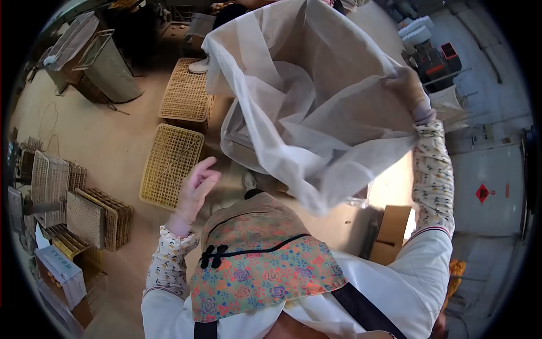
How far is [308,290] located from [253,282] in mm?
77

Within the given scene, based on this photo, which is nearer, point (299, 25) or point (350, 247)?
point (299, 25)

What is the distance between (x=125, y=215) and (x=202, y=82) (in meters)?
1.171

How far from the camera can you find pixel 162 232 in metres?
0.288

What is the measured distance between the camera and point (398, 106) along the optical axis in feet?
0.906

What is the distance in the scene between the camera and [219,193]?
1299 millimetres

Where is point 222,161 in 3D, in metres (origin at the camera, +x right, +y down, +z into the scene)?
(-0.421, -0.067, 1.448)

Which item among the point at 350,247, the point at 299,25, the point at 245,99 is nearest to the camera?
the point at 245,99

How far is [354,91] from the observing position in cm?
37.4

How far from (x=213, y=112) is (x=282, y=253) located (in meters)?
1.288

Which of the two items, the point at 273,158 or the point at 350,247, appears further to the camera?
the point at 350,247

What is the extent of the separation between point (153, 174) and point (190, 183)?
34.41 inches

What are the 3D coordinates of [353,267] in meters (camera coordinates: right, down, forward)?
(0.127, 0.151, 0.218)

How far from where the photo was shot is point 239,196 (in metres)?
1.396

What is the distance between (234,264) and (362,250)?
7.473ft

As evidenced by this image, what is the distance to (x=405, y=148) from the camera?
0.263 m

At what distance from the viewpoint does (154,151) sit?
37.96 inches

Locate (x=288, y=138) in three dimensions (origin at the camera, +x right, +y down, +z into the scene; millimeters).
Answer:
(53, -99, 544)

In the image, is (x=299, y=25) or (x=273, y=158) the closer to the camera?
(x=273, y=158)

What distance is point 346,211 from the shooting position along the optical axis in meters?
1.777

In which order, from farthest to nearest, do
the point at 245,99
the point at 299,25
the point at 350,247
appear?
the point at 350,247 → the point at 299,25 → the point at 245,99

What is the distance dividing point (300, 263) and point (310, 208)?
3.57 inches

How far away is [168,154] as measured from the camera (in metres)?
1.011
